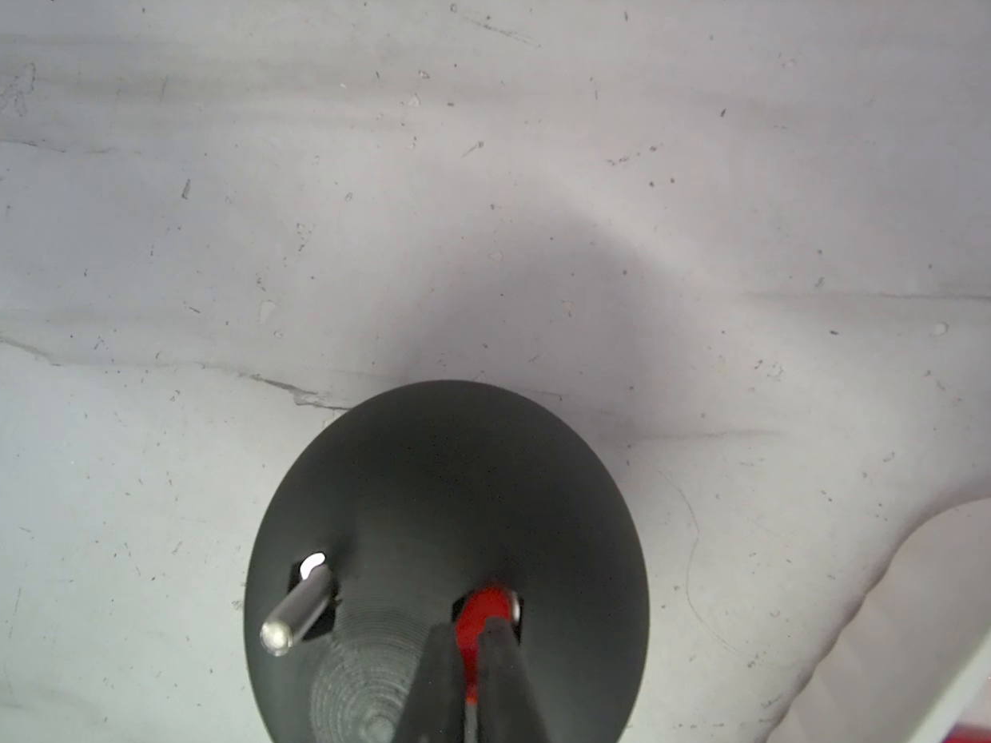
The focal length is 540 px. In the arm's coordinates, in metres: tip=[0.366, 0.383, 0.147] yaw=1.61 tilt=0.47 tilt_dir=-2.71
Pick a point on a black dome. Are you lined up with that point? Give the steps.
Black dome: at (453, 474)
Spot straight below the gripper: (484, 597)
Gap right in the picture ~ -0.009 m
Gap up in the picture ~ 0.021 m
Picture right, in the arm's axes = (cos(yaw), sin(yaw)) = (cos(1.61), sin(1.61)) = (-0.039, 0.999)
Picture up, in the arm's axes = (-sin(yaw), cos(yaw)) = (-0.999, -0.039)
Move = gap right * picture right + gap up * picture up = -0.009 * (-0.039, 0.999) + 0.021 * (-0.999, -0.039) = (-0.021, -0.010) m
Goal = tip + move = (0.366, 0.383) + (-0.021, -0.010) = (0.345, 0.373) m
Distance to move = sqrt((-0.021)**2 + (-0.010)**2) = 0.023 m
Lined up (within 0.02 m)? 0.023 >= 0.02, so no
